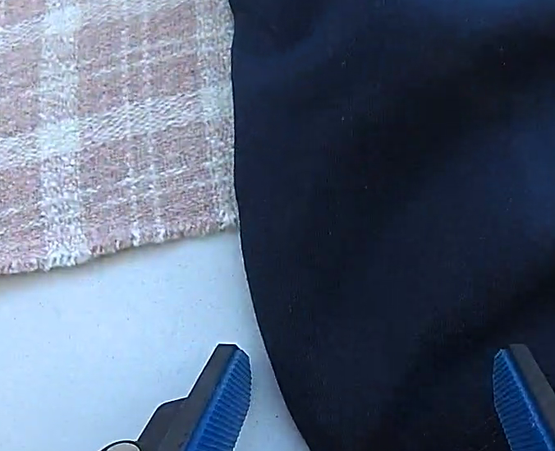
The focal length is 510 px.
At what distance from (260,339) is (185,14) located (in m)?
0.103

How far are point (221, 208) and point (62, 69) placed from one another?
0.231 ft

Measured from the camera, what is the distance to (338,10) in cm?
13.2

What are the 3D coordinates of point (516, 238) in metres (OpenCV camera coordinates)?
(0.064, 0.004, 0.124)

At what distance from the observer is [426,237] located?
5.16 inches

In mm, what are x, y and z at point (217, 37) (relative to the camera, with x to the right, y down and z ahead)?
(-20, -58, 150)

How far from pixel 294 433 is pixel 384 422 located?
0.089 ft

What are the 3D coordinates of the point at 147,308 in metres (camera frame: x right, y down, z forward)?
(-0.038, 0.024, 0.142)

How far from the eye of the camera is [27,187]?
0.146 metres

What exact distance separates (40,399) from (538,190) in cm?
16.0

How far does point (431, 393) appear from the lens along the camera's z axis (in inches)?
5.03

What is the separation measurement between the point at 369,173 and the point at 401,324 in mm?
41

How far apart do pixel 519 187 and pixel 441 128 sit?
28 mm

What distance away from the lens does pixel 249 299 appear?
14.2cm

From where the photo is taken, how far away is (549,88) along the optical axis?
5.32 inches

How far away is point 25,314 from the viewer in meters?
0.140

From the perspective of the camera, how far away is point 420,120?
13.0 centimetres

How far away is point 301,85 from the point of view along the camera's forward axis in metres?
0.135
